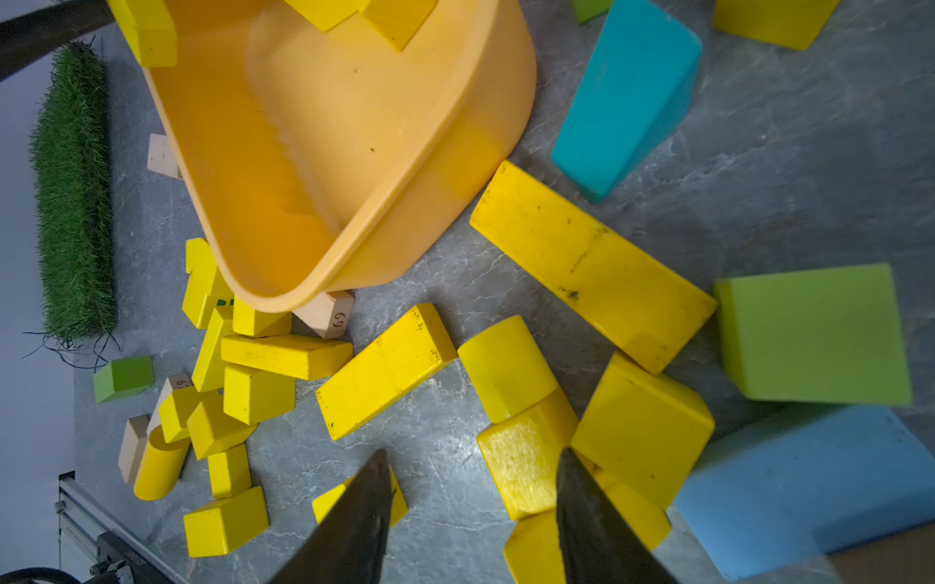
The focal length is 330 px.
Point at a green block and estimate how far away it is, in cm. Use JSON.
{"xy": [813, 334], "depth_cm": 8.0}
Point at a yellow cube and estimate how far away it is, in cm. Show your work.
Location: (526, 465)
Edge pixels: (492, 477), (569, 443)
Span in pixels = √((569 - 492)² + (477 - 443)²) = 84 px
True span ≈ 3.1 cm
Depth = focal length · true span / span in pixels = 330 · 3.1 / 84 = 12.2 cm
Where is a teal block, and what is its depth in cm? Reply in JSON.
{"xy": [627, 90], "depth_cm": 10.1}
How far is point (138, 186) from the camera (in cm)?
36.2
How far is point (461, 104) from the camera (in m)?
0.089
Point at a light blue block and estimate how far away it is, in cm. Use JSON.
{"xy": [809, 481], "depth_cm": 9.1}
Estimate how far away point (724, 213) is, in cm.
11.2
